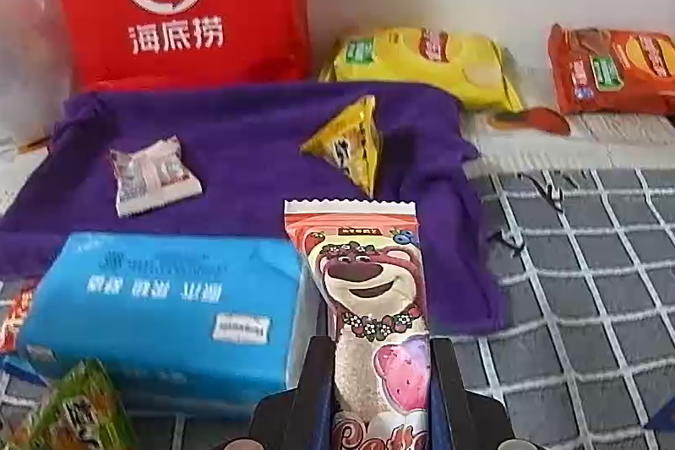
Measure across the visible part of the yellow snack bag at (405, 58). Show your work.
Real size ≈ 16.4 cm
Edge pixels: (340, 45), (506, 78)
Size in the image = √((506 − 340)² + (78 − 45)²) = 169 px
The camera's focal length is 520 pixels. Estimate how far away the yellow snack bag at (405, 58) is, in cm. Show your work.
Distance from the camera = focal length × real size ÷ size in the image = 520 × 16.4 ÷ 169 = 50.5 cm
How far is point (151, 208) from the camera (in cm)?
37.2
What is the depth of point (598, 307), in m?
0.31
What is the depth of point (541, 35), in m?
0.56
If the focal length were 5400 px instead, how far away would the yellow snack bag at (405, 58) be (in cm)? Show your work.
Distance from the camera = focal length × real size ÷ size in the image = 5400 × 16.4 ÷ 169 = 524.0 cm
